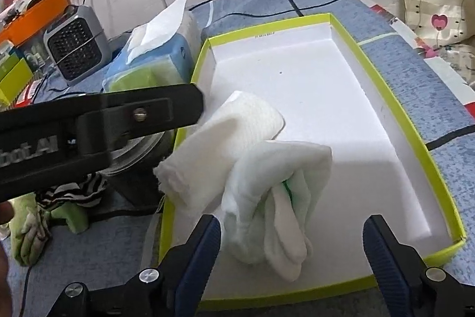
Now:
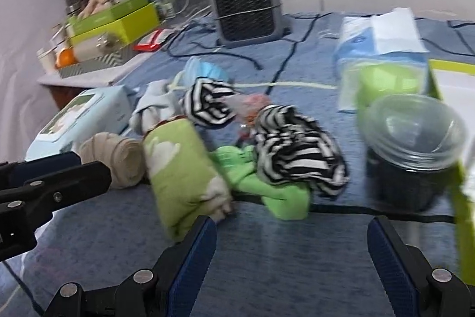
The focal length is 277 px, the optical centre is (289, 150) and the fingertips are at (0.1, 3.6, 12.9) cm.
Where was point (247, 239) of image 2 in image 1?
[57, 254]
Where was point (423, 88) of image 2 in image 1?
[176, 77]
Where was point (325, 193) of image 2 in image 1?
[86, 207]
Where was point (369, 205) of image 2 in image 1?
[124, 207]
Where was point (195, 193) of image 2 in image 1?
[19, 229]
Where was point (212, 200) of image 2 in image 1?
[28, 231]
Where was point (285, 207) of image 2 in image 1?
[71, 223]
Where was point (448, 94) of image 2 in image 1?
[224, 68]
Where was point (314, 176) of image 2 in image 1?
[66, 197]
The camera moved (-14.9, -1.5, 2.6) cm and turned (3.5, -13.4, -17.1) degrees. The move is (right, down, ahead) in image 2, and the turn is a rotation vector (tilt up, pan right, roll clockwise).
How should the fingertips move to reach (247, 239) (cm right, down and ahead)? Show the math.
Match in image 1: (57, 254)
Lens distortion: too large to triangulate
Depth ≈ 17.7 cm
Right of the camera ≈ -2.8 cm
Down from the camera ≈ 5.9 cm
Offset = (right, down, depth) − fingertips = (-2.8, 5.9, 17.7) − (0.1, 3.6, 12.9) = (-2.9, 2.3, 4.8) cm
Between the fingers? no
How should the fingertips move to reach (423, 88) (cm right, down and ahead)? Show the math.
Match in image 1: (176, 77)
Lens distortion: too large to triangulate
Depth ≈ 22.8 cm
Right of the camera ≈ 12.4 cm
Down from the camera ≈ -5.7 cm
Offset = (right, down, depth) − fingertips = (12.4, -5.7, 22.8) − (0.1, 3.6, 12.9) = (12.3, -9.3, 9.9) cm
Between the fingers? no
